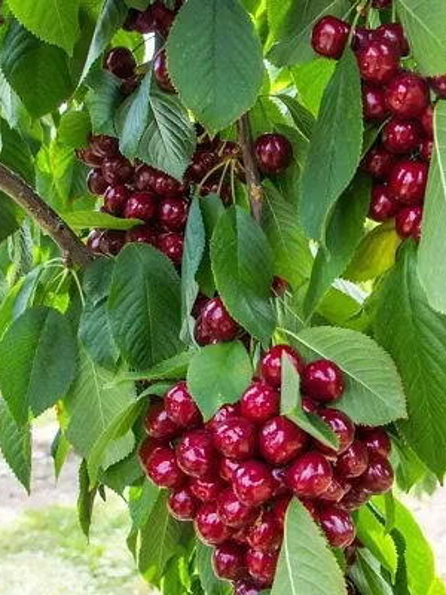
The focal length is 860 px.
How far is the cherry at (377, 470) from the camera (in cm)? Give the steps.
Endpoints: (377, 452), (377, 494)
Real span ~ 3.0 cm
Apparent span = 494 - 452 = 42 px
Depth = focal length * real span / apparent span = 860 * 3.0 / 42 = 61.4 cm
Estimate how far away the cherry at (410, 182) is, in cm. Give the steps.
Endpoints: (407, 159), (407, 205)
Real span ~ 3.1 cm
Apparent span = 205 - 159 = 46 px
Depth = focal length * real span / apparent span = 860 * 3.1 / 46 = 58.0 cm
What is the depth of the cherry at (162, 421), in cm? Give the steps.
Endpoints: (150, 403), (172, 438)
Real span ~ 3.2 cm
Apparent span = sqrt((172 - 150)**2 + (438 - 403)**2) = 41 px
Depth = focal length * real span / apparent span = 860 * 3.2 / 41 = 67.1 cm
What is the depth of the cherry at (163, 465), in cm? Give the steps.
Endpoints: (156, 447), (174, 487)
Real span ~ 3.3 cm
Apparent span = sqrt((174 - 156)**2 + (487 - 447)**2) = 44 px
Depth = focal length * real span / apparent span = 860 * 3.3 / 44 = 64.5 cm
